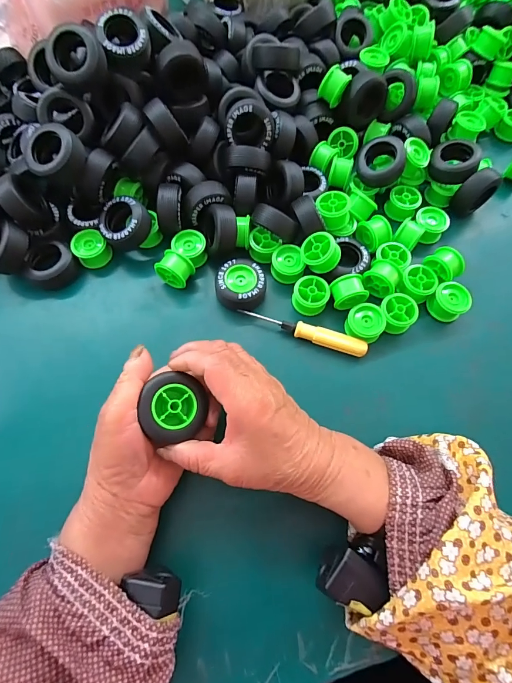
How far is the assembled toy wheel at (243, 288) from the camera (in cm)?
35.1
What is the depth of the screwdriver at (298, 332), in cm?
33.8
